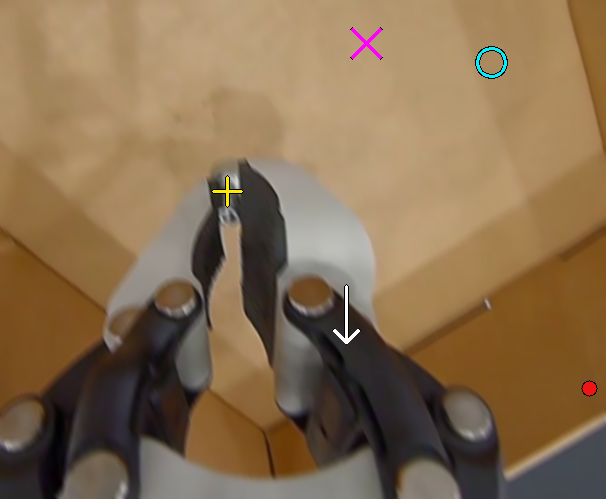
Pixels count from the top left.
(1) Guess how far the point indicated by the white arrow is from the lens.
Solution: ~8.2 centimeters
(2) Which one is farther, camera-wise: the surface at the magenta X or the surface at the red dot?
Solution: the surface at the red dot
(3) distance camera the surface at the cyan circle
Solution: ~14.8 centimeters
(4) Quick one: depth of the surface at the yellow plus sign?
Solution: ~12.3 centimeters
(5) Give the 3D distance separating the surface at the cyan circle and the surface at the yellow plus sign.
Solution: ~10.3 centimeters
